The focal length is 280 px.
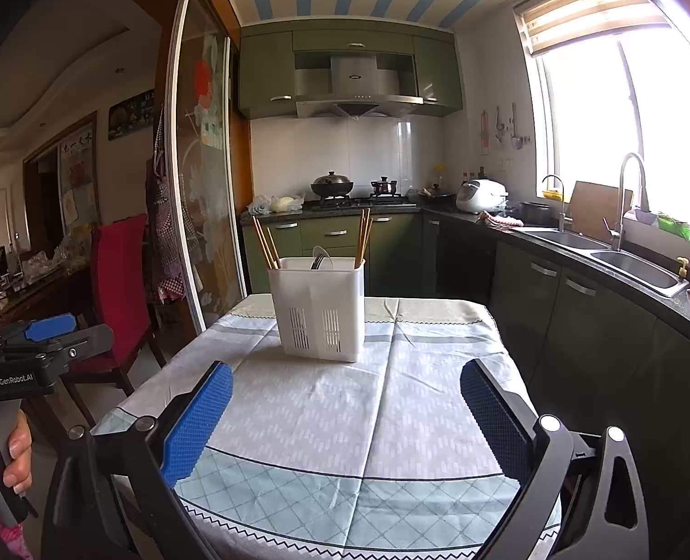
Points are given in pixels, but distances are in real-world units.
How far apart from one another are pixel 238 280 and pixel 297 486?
1.68 metres

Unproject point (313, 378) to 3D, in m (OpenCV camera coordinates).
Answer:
(-0.047, 0.149, 0.407)

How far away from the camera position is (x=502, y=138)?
5.150 ft

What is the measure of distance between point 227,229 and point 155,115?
84.6 cm

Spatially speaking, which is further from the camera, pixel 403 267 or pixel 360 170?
pixel 360 170

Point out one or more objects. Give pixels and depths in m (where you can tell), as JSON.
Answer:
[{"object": "red chair", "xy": [118, 278], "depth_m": 0.871}, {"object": "white slotted utensil holder", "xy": [317, 306], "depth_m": 0.413}, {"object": "dark fork", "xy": [317, 261], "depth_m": 0.446}, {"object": "cloth-covered table", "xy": [346, 419], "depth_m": 0.325}, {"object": "sink", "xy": [636, 265]}]

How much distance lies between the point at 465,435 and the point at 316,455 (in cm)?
17.7

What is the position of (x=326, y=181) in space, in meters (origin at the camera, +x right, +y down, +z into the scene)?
(-0.133, -0.713, 1.953)

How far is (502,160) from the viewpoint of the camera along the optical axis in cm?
163.4

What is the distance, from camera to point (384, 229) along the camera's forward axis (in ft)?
6.37

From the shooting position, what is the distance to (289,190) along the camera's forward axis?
228.6cm

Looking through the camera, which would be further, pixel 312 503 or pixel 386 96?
pixel 386 96

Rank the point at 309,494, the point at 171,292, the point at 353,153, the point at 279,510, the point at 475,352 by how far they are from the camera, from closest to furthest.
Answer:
the point at 279,510 → the point at 309,494 → the point at 475,352 → the point at 171,292 → the point at 353,153

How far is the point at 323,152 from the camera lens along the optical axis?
7.287 feet

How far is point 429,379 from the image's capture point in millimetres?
386

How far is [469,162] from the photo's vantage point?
195.3 centimetres

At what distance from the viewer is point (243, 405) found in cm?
34.8

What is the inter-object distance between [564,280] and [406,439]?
798mm
